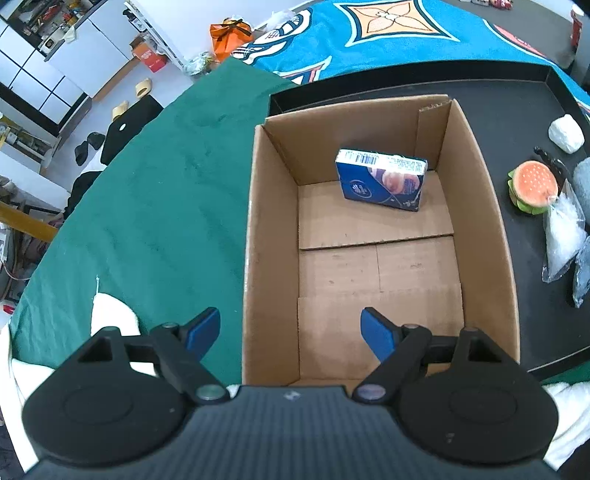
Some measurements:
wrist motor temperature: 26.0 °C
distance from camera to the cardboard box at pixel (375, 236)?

23.1 centimeters or so.

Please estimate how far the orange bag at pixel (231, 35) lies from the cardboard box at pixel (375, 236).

Around 123.8 centimeters, point to point.

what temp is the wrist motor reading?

26.0 °C

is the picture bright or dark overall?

bright and evenly lit

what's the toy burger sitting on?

the black tray

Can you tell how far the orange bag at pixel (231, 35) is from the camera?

It's roughly 95.5 centimeters from the lens.

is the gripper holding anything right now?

no, its jaws are open with nothing between them.

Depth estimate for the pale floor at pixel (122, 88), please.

Roughly 166.0 centimeters from the viewpoint.

